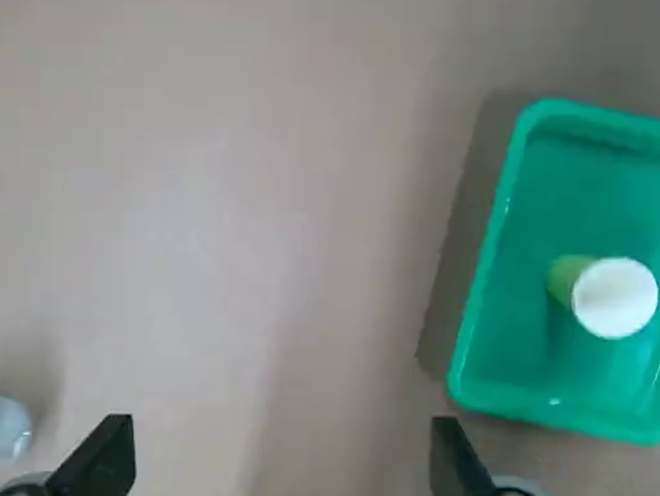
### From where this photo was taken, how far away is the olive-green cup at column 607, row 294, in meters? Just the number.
0.460

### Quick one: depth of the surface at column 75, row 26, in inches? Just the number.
20.5

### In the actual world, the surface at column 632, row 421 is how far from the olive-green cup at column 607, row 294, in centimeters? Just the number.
19.8

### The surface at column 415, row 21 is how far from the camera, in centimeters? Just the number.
51.8

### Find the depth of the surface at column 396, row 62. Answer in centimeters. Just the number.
52.4

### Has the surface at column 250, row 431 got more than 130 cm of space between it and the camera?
No

